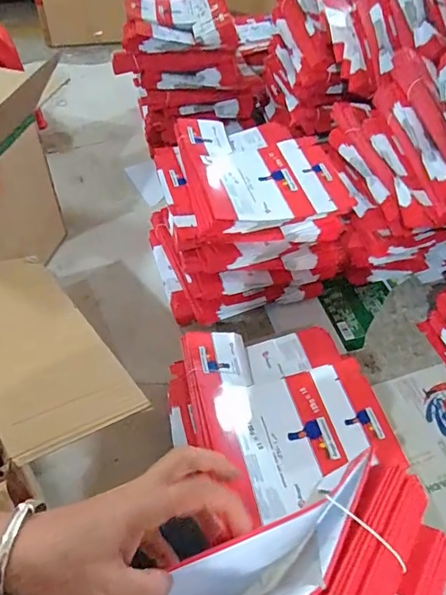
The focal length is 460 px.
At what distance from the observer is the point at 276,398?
80.1cm

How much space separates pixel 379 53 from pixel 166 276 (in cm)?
77.4

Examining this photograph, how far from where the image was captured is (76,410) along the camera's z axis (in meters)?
0.571

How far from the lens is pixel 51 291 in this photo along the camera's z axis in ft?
2.448

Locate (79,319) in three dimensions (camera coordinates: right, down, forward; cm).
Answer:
(-22.7, 3.5, 72.0)

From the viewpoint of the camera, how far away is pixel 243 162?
103.0cm

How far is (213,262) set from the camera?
958 mm

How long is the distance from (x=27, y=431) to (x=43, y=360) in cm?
14.1

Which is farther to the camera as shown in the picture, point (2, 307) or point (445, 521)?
point (445, 521)

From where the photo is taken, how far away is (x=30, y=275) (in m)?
0.752

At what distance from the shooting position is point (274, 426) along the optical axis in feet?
2.482

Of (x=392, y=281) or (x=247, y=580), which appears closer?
(x=247, y=580)

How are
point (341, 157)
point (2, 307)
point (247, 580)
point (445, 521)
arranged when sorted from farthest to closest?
point (341, 157)
point (445, 521)
point (2, 307)
point (247, 580)

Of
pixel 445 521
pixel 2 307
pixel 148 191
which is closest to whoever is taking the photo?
pixel 2 307

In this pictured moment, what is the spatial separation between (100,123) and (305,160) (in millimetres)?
1094

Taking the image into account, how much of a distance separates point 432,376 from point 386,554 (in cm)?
77.9

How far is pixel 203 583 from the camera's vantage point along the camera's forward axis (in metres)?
0.339

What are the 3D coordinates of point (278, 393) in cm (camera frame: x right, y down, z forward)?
(9.8, 17.0, 80.8)

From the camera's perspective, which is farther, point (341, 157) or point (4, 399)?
point (341, 157)

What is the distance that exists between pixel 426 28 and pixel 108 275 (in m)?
0.963

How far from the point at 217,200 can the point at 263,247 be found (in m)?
0.137

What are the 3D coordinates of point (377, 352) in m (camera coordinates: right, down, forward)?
(0.356, 0.126, 1.051)

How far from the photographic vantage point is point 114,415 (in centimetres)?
58.8
